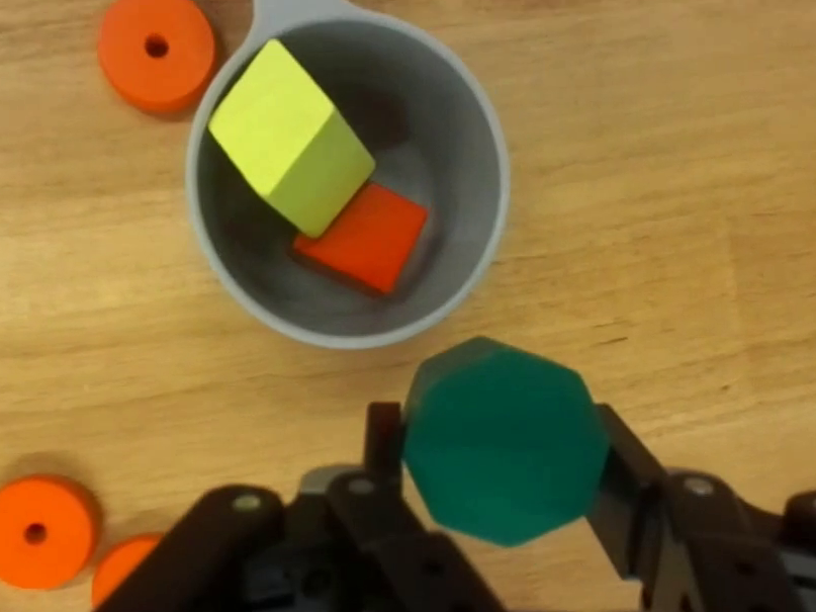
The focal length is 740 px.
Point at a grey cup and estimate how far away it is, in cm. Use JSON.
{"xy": [395, 81], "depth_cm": 22.1}
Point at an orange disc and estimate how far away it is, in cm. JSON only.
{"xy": [36, 531], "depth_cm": 24.2}
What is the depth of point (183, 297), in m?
0.248
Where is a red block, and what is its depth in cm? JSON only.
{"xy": [364, 246], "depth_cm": 22.1}
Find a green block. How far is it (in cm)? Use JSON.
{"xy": [508, 443], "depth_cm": 14.7}
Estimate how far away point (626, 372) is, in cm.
27.1
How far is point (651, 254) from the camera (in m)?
0.269
